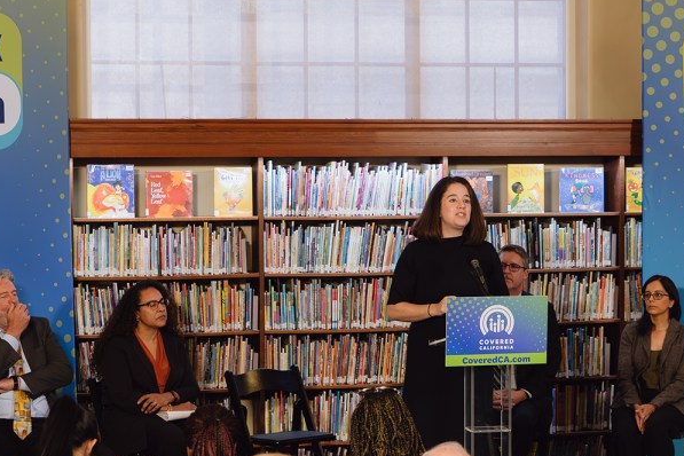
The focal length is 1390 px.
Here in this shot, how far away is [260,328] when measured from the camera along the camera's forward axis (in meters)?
7.68

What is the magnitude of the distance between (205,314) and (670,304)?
2.52 metres

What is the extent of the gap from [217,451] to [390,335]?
3.71 metres

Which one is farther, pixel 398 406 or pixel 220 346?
pixel 220 346

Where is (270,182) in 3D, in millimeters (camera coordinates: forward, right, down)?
(7679, -389, -250)

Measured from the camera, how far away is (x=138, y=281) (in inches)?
300

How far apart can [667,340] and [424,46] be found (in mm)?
2593

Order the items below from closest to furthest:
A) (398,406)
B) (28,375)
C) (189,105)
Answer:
1. (398,406)
2. (28,375)
3. (189,105)

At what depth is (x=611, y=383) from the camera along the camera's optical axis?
7.96 meters

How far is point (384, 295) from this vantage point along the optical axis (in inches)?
306

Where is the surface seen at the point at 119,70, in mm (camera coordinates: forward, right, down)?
(8327, -1315, -936)

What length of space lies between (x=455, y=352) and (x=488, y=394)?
877 millimetres

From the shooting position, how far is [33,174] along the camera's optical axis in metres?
7.27

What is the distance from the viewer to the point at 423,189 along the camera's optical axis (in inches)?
305

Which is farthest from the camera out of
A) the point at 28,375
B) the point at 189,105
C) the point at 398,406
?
the point at 189,105

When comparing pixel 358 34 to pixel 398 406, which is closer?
pixel 398 406

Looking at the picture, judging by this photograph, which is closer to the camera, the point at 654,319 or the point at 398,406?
the point at 398,406

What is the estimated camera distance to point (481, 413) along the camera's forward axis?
20.1 ft

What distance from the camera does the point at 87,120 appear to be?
7435 millimetres

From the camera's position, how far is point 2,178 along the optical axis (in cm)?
720

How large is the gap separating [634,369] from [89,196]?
305 centimetres

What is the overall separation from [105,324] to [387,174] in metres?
1.73

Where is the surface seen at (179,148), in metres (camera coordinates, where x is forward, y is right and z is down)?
(7.49, -0.87, -0.43)
